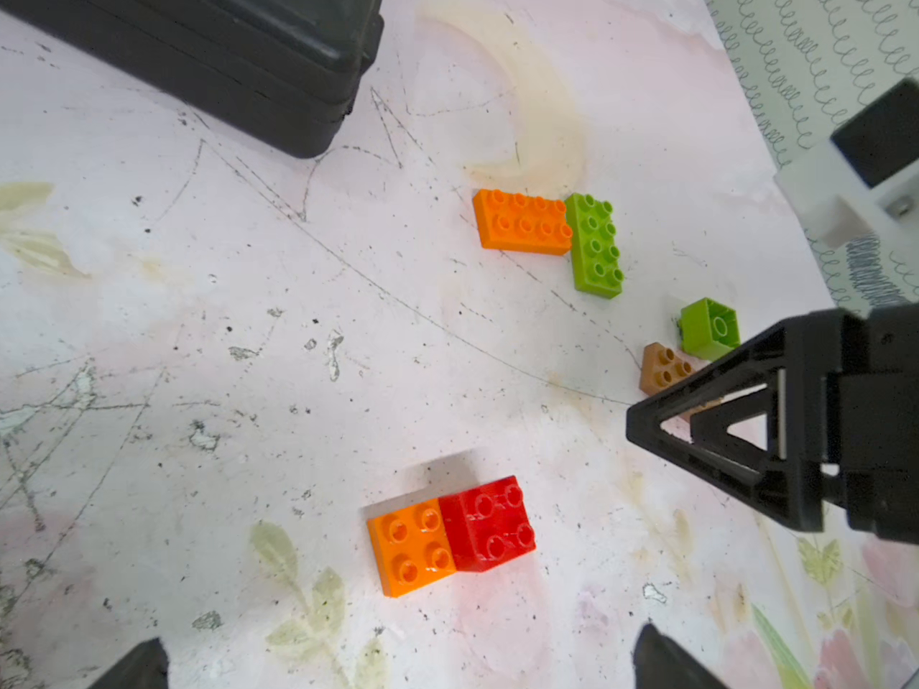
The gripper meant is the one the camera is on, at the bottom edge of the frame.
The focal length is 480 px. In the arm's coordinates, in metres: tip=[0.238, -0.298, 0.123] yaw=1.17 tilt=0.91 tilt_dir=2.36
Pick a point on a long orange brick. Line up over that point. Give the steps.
Long orange brick: at (522, 220)
Going straight down, the gripper lands at: (284, 628)
Offset right in the picture: about 0.120 m
Offset up in the picture: about 0.204 m
Picture right, in the arm's axes = (cos(yaw), sin(yaw)) = (cos(1.17), sin(1.17)) = (0.390, 0.921)
Picture up, in the arm's axes = (-sin(yaw), cos(yaw)) = (-0.921, 0.390)
Move = offset right * picture right + offset up * picture up = 0.120 * (0.390, 0.921) + 0.204 * (-0.921, 0.390) = (-0.141, 0.190) m
Goal = tip + move = (0.238, -0.298) + (-0.141, 0.190) = (0.097, -0.108) m
Length of the move = sqrt((-0.141)^2 + 0.190^2) = 0.237 m
Lined up already (within 0.02 m)? 0.237 >= 0.02, so no
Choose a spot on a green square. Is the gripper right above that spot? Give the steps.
Green square: at (710, 327)
Going straight down, the gripper lands at: (284, 628)
Offset right in the picture: about 0.264 m
Offset up in the picture: about 0.164 m
Picture right, in the arm's axes = (cos(yaw), sin(yaw)) = (cos(1.17), sin(1.17)) = (0.390, 0.921)
Picture up, in the arm's axes = (-sin(yaw), cos(yaw)) = (-0.921, 0.390)
Move = offset right * picture right + offset up * picture up = 0.264 * (0.390, 0.921) + 0.164 * (-0.921, 0.390) = (-0.048, 0.307) m
Goal = tip + move = (0.238, -0.298) + (-0.048, 0.307) = (0.190, 0.009) m
Length of the move = sqrt((-0.048)^2 + 0.307^2) = 0.311 m
Lined up (within 0.02 m)? 0.311 >= 0.02, so no
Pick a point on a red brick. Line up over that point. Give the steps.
Red brick: at (485, 523)
Going straight down, the gripper lands at: (284, 628)
Offset right in the picture: about 0.075 m
Offset up in the picture: about 0.037 m
Picture right, in the arm's axes = (cos(yaw), sin(yaw)) = (cos(1.17), sin(1.17)) = (0.390, 0.921)
Picture up, in the arm's axes = (-sin(yaw), cos(yaw)) = (-0.921, 0.390)
Move = offset right * picture right + offset up * picture up = 0.075 * (0.390, 0.921) + 0.037 * (-0.921, 0.390) = (-0.005, 0.084) m
Goal = tip + move = (0.238, -0.298) + (-0.005, 0.084) = (0.233, -0.214) m
Length of the move = sqrt((-0.005)^2 + 0.084^2) = 0.084 m
Lined up already (within 0.02 m)? 0.084 >= 0.02, so no
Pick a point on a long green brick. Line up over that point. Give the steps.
Long green brick: at (595, 246)
Going straight down, the gripper lands at: (284, 628)
Offset right in the picture: about 0.180 m
Offset up in the picture: about 0.206 m
Picture right, in the arm's axes = (cos(yaw), sin(yaw)) = (cos(1.17), sin(1.17)) = (0.390, 0.921)
Picture up, in the arm's axes = (-sin(yaw), cos(yaw)) = (-0.921, 0.390)
Move = offset right * picture right + offset up * picture up = 0.180 * (0.390, 0.921) + 0.206 * (-0.921, 0.390) = (-0.120, 0.246) m
Goal = tip + move = (0.238, -0.298) + (-0.120, 0.246) = (0.118, -0.052) m
Length of the move = sqrt((-0.120)^2 + 0.246^2) = 0.274 m
Lined up already (within 0.02 m)? 0.274 >= 0.02, so no
